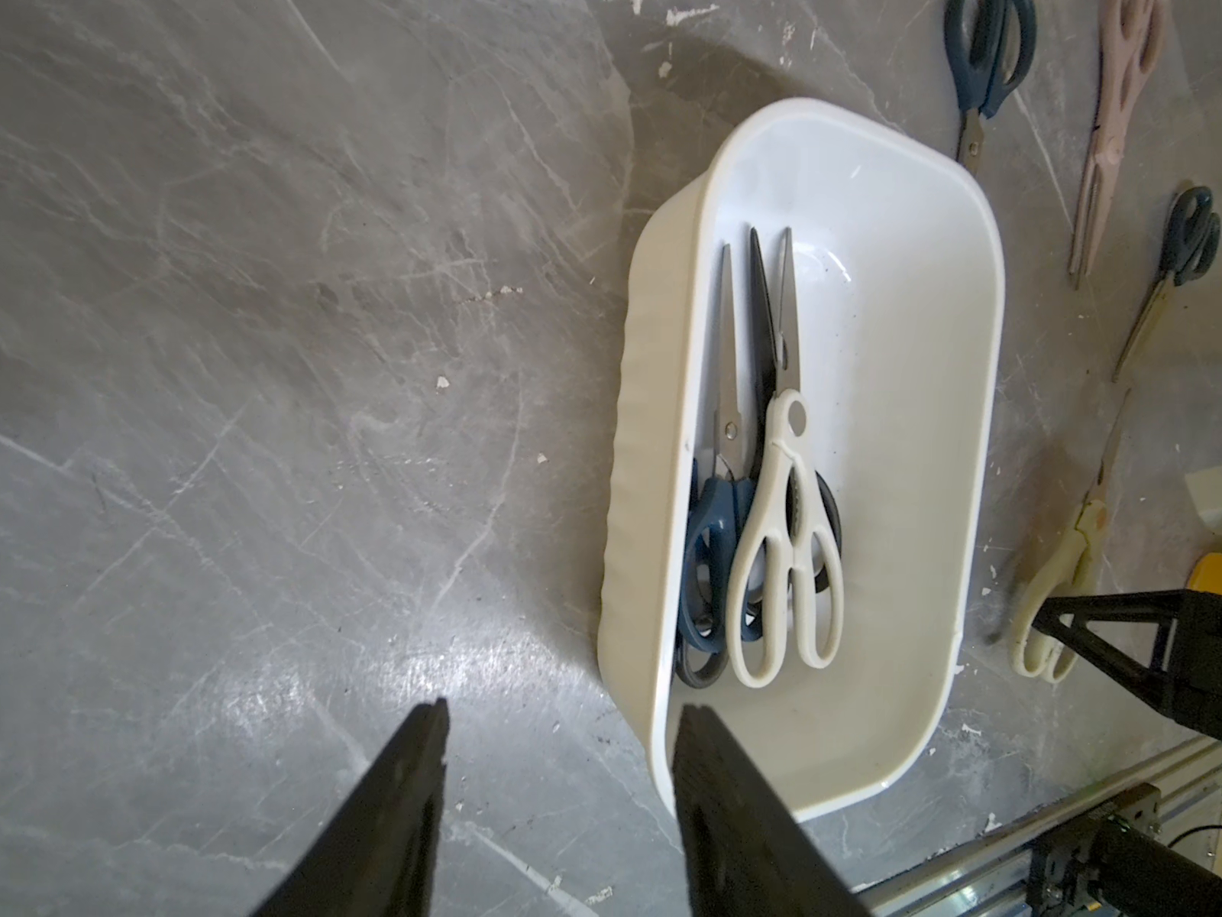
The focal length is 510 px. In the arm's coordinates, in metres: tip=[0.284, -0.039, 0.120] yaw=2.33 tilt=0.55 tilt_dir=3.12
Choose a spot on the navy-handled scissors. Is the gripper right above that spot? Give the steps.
Navy-handled scissors: at (986, 81)
Spot straight below the gripper: (440, 557)
Offset right in the picture ≈ 0.310 m
Offset up in the picture ≈ 0.224 m
Picture right, in the arm's axes = (cos(yaw), sin(yaw)) = (cos(2.33), sin(2.33)) = (-0.688, 0.725)
Picture up, in the arm's axes = (-sin(yaw), cos(yaw)) = (-0.725, -0.688)
Move = offset right * picture right + offset up * picture up = 0.310 * (-0.688, 0.725) + 0.224 * (-0.725, -0.688) = (-0.376, 0.071) m
Goal = tip + move = (0.284, -0.039) + (-0.376, 0.071) = (-0.092, 0.032) m
Length of the move = sqrt((-0.376)^2 + 0.071^2) = 0.383 m
Lined up (within 0.02 m)? 0.383 >= 0.02, so no
